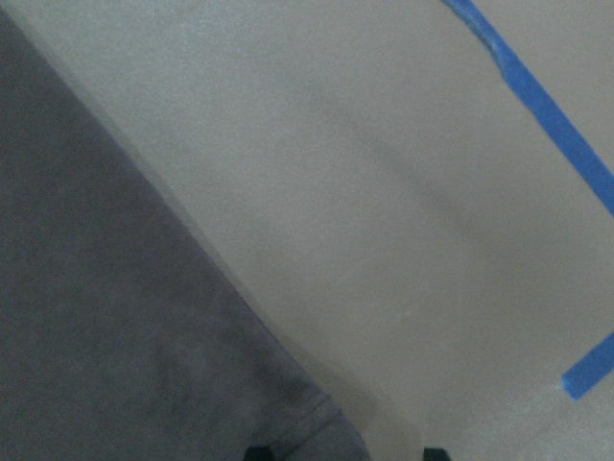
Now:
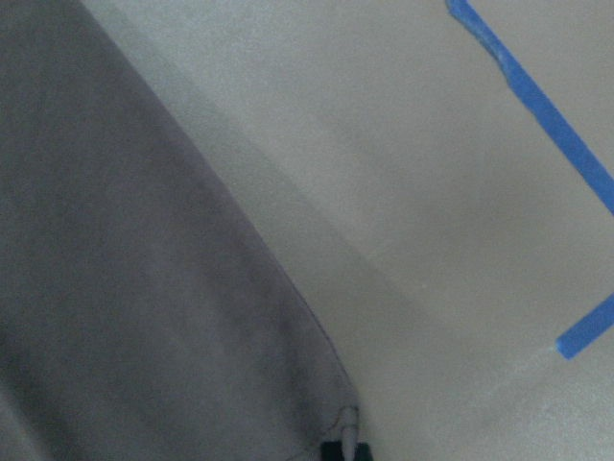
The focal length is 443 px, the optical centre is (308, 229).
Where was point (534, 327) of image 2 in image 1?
[537, 361]
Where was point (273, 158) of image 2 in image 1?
[229, 161]
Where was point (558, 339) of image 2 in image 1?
[564, 376]
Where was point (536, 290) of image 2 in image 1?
[538, 318]
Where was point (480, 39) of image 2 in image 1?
[470, 26]
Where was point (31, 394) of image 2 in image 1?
out of view
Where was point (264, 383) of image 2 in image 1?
[214, 436]
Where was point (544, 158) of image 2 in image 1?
[545, 164]
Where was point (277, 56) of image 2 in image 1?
[234, 39]
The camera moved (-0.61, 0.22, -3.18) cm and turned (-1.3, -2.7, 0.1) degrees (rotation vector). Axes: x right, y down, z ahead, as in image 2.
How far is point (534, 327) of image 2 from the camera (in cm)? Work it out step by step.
In image 1: (537, 361)
Lens distortion: small
Corrected for the turn = (537, 361) rotated by (1.3, 2.7, -0.1) degrees = (563, 353)
Parallax in x = 563 − 534 = 29 px
Pixels from centre = 563 − 308 = 255 px
Depth = (focal length × move right − pixels from centre × move ahead) / parallax = (443 × (-0.61) − 255 × (-3.18)) / 29 = (-270.23 − (-810.9)) / 29 = 540.67 / 29 = 18.6 cm
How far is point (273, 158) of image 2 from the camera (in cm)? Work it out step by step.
In image 1: (229, 161)
Lens distortion: small
Corrected for the turn = (229, 161) rotated by (1.3, 2.7, -0.1) degrees = (250, 151)
Parallax in x = 250 − 273 = -23 px
Pixels from centre = 250 − 308 = -58 px
Depth = (focal length × move right − pixels from centre × move ahead) / parallax = (443 × (-0.61) − (-58) × (-3.18)) / (-23) = (-270.23 − 184.44) / (-23) = -454.67 / (-23) = 19.8 cm
